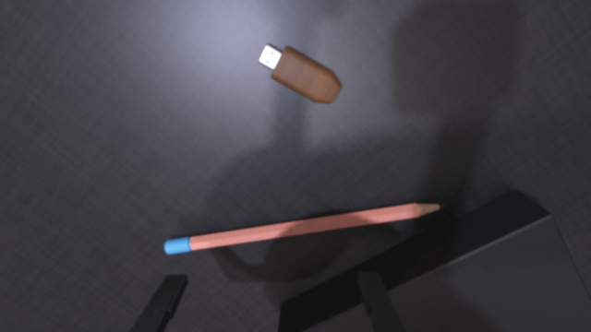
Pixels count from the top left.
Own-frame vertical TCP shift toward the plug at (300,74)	up
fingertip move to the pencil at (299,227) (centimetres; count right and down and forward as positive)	[1.1, -0.8, 2.5]
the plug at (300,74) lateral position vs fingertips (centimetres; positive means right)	1.1
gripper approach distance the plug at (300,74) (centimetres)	2.7
